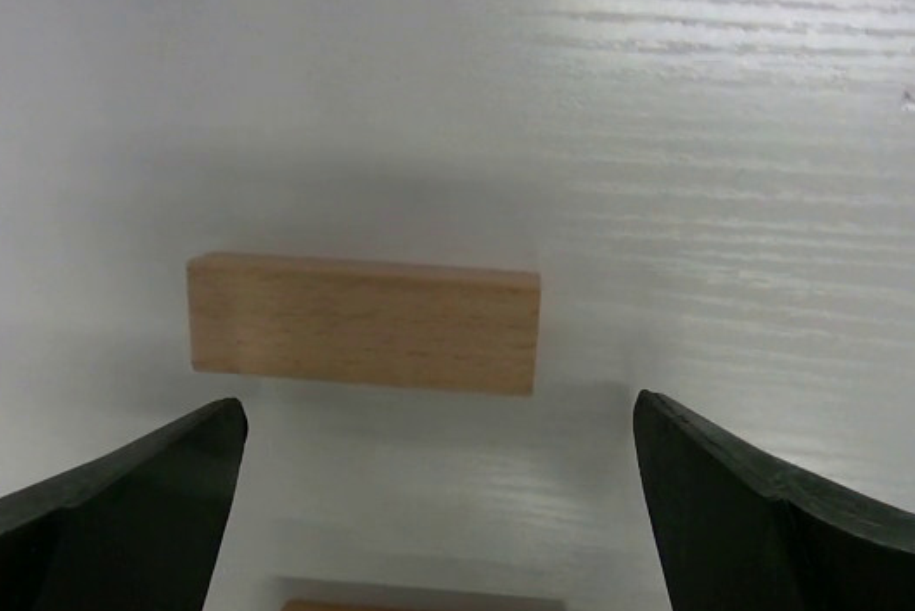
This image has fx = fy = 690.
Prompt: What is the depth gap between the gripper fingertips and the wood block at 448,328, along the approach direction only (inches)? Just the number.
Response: 0.4

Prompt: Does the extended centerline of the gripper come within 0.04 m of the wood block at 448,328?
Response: yes

